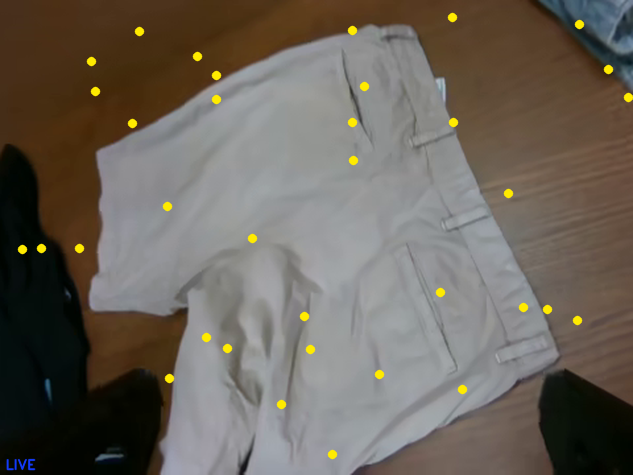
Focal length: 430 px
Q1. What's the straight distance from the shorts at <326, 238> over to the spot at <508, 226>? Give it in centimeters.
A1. Approximately 20.6 cm.

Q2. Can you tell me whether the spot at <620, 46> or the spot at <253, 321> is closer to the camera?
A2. The spot at <620, 46>.

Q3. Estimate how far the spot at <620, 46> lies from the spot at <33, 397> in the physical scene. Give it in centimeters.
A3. Approximately 84.0 cm.

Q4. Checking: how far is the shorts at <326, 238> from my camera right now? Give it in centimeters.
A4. Approximately 51.6 cm.

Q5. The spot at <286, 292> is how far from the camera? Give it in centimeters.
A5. Approximately 51.6 cm.

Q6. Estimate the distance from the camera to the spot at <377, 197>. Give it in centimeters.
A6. Approximately 49.8 cm.

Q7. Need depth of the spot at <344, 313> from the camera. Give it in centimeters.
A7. Approximately 48.6 cm.

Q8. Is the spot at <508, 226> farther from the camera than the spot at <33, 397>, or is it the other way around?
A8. The spot at <33, 397>.

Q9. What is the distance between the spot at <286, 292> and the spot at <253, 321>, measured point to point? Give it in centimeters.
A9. Approximately 5.1 cm.

